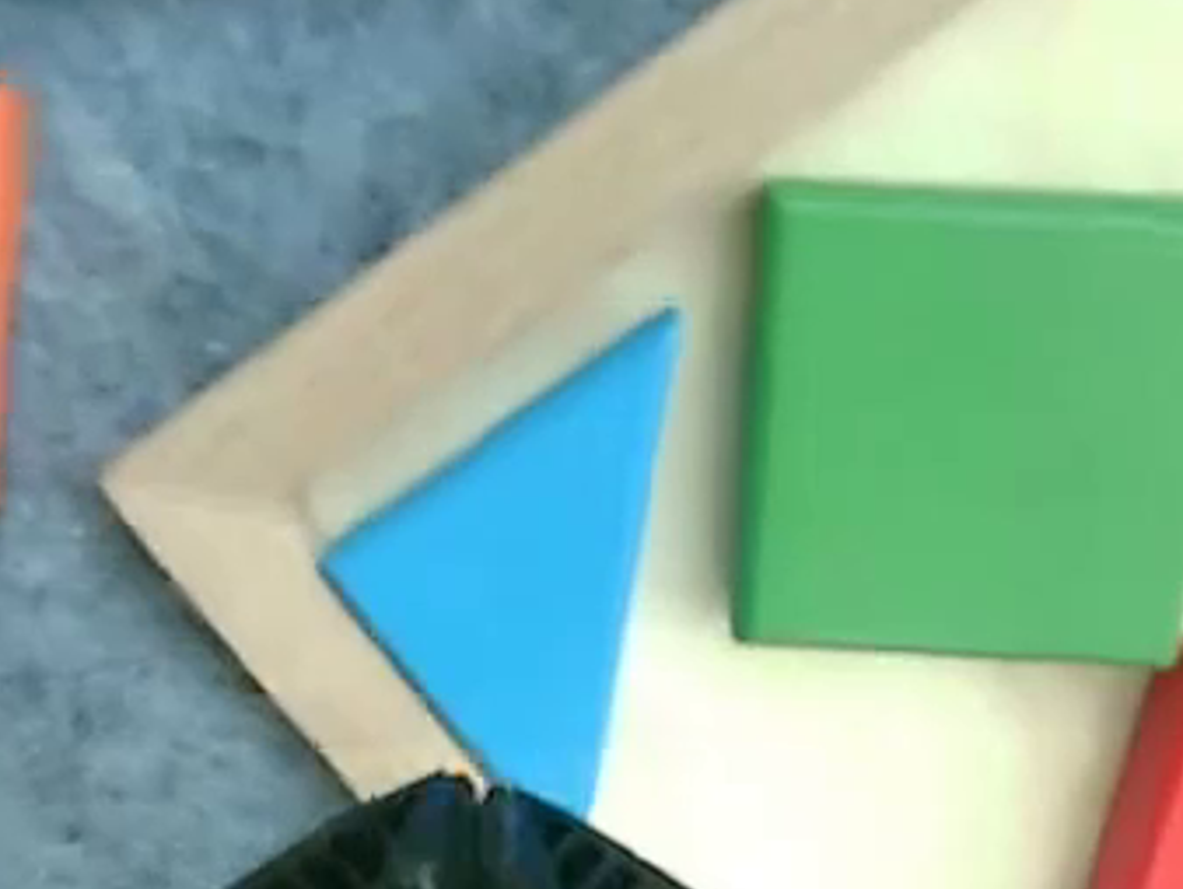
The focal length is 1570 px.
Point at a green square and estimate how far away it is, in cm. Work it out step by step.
Position in the image: (985, 369)
Opposite edges: (981, 654), (1007, 192)
Size in the image = √((1007 − 981)² + (654 − 192)²) = 463 px
Real size ≈ 3.5 cm
Depth = focal length × real size / size in the image = 1570 × 3.5 / 463 = 11.9 cm
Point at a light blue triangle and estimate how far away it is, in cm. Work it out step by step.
Position in the image: (488, 579)
Opposite edges: (374, 516), (635, 565)
Size in the image = √((635 − 374)² + (565 − 516)²) = 266 px
Real size ≈ 2.2 cm
Depth = focal length × real size / size in the image = 1570 × 2.2 / 266 = 13.0 cm
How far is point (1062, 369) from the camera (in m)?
0.117
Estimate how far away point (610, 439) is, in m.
0.125
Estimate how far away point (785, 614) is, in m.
0.124
